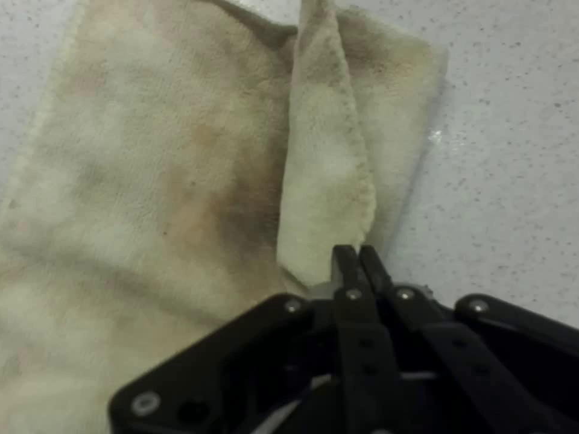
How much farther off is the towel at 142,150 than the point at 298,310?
about 94 mm
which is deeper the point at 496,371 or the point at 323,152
the point at 323,152
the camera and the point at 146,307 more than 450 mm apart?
no
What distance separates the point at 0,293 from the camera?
about 214 mm
